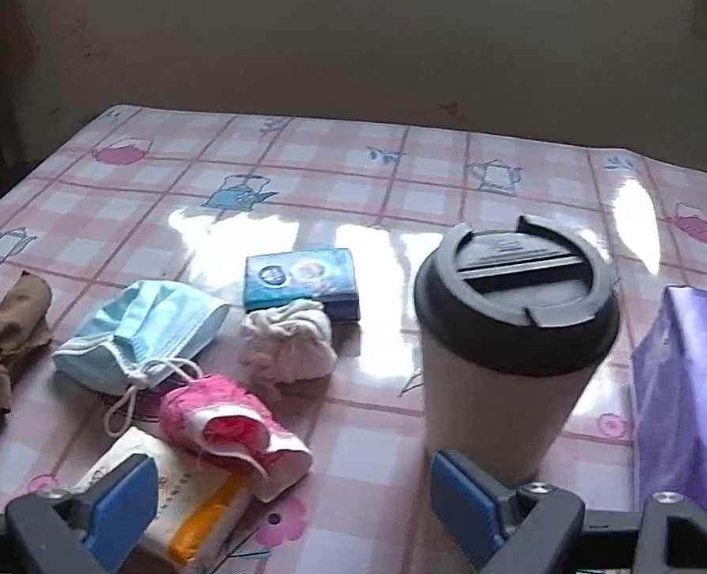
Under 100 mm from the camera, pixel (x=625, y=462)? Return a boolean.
false
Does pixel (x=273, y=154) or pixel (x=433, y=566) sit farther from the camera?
pixel (x=273, y=154)
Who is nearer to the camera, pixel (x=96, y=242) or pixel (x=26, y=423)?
pixel (x=26, y=423)
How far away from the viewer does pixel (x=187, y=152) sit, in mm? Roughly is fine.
~561 mm
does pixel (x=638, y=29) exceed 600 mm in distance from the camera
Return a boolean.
true
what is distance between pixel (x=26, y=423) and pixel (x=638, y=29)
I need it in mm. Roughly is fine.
~1181 mm
